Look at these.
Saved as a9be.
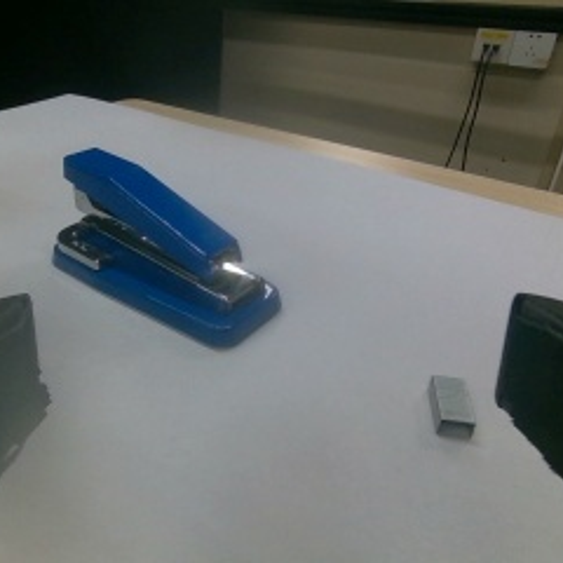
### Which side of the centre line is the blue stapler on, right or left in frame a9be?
left

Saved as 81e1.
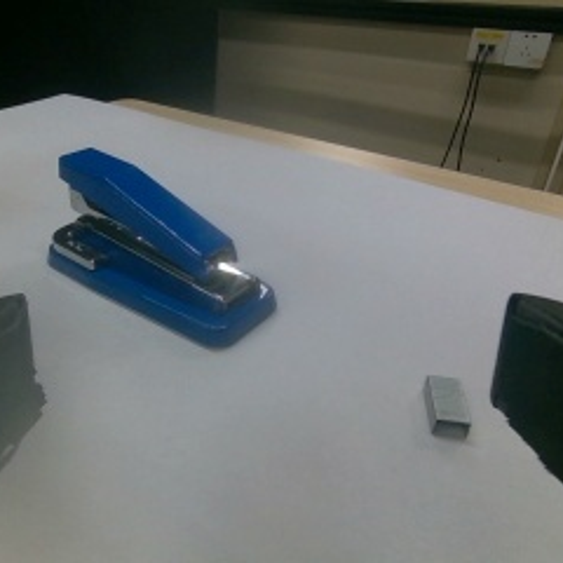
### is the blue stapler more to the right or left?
left

